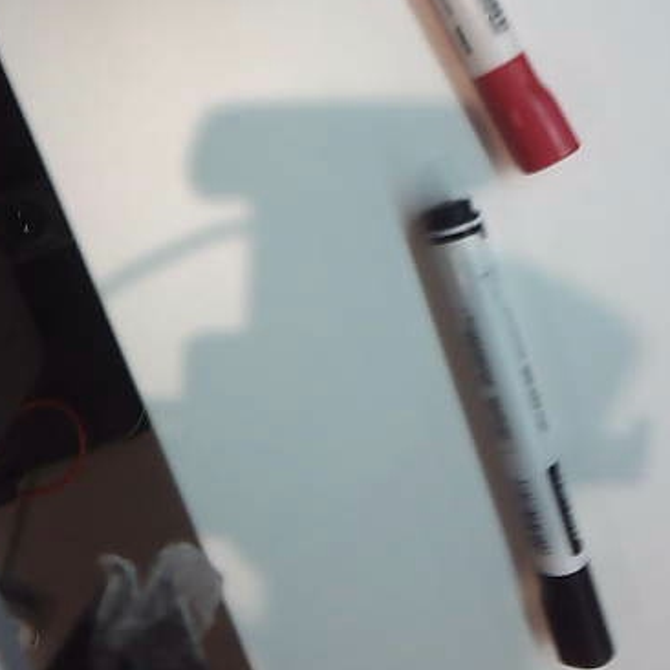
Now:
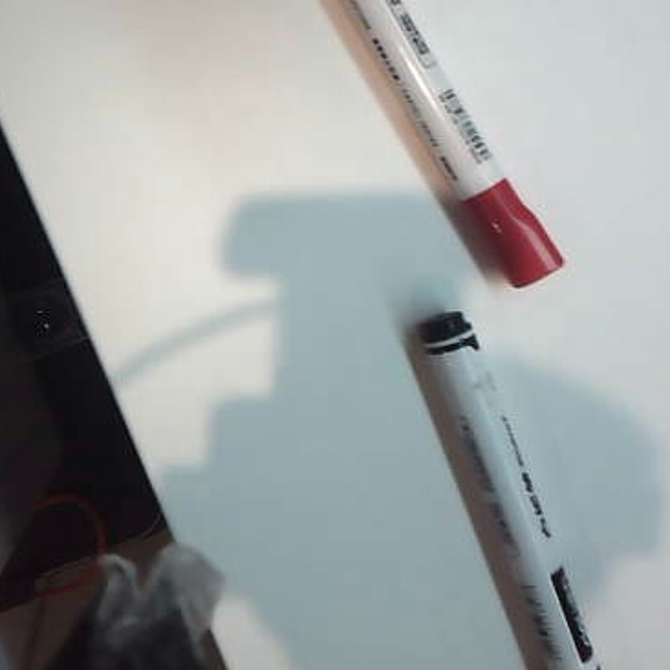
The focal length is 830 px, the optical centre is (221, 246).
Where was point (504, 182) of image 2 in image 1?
[521, 56]
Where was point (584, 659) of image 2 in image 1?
[575, 553]
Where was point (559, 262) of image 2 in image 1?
[573, 146]
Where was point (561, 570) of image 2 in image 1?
[556, 464]
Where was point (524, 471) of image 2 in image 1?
[525, 363]
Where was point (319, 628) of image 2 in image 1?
[308, 523]
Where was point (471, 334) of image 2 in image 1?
[478, 222]
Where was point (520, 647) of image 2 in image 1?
[513, 542]
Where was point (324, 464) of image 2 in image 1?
[318, 358]
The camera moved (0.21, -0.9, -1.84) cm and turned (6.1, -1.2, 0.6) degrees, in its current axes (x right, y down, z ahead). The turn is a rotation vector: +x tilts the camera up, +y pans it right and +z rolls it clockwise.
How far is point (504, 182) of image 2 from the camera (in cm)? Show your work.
In image 1: (521, 56)
Lens distortion: small
Corrected for the turn = (521, 56) rotated by (-6.1, 1.2, -0.6) degrees = (533, 143)
Disparity in y = 143 - 182 = -39 px
Pixels from centre = 143 - 246 = -103 px
Depth = (focal length × move down - pixels from centre × move ahead) / disparity = (830 × (-0.9) - (-103) × (-1.84)) / (-39) = (-747 - 189.52) / (-39) = -936.52 / (-39) = 24.0 cm
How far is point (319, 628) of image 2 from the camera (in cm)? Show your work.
In image 1: (308, 523)
Lens distortion: small
Corrected for the turn = (308, 523) rotated by (-6.1, 1.2, -0.6) degrees = (333, 625)
Disparity in x = 333 - 319 = 14 px
Pixels from centre = 333 - 221 = 112 px
Depth = (focal length × move right - pixels from centre × move ahead) / disparity = (830 × 0.21 - 112 × (-1.84)) / 14 = (174.3 - (-206.08)) / 14 = 380.38 / 14 = 27.2 cm
